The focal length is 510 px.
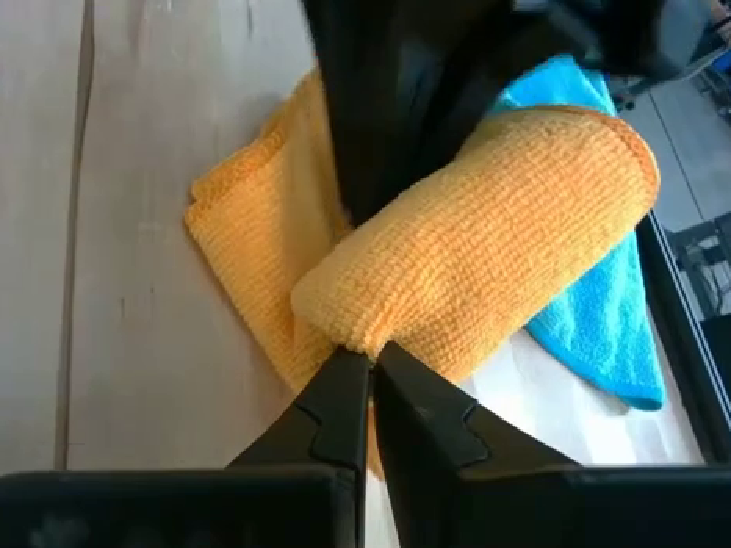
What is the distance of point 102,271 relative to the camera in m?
0.12

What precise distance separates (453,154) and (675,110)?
509.4 cm

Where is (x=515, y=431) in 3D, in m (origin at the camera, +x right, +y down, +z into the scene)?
(0.020, 0.021, 0.069)

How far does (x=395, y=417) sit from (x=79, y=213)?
88 millimetres

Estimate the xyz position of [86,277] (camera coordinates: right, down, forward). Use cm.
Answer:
(-6.4, 0.1, 11.2)

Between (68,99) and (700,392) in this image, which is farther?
(700,392)

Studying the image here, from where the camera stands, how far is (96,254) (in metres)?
0.12

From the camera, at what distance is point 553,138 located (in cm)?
13.7

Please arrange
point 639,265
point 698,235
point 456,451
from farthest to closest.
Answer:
point 698,235, point 639,265, point 456,451

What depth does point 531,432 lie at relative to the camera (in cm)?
21.5

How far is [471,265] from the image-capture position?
0.12 meters

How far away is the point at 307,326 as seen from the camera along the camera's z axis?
113 mm

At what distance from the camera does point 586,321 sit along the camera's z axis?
26.6 cm

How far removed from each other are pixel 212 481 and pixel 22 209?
104mm

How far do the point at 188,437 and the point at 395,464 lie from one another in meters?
0.05

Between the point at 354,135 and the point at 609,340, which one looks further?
the point at 609,340

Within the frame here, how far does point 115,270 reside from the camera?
11.8cm

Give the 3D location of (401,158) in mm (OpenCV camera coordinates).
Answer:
(10, -32, 141)

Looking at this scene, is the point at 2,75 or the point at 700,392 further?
the point at 700,392

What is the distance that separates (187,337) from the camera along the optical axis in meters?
0.12

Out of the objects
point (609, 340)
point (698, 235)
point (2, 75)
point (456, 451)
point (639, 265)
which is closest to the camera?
point (456, 451)

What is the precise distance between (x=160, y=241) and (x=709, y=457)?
13.94 inches

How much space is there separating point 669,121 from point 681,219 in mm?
1174
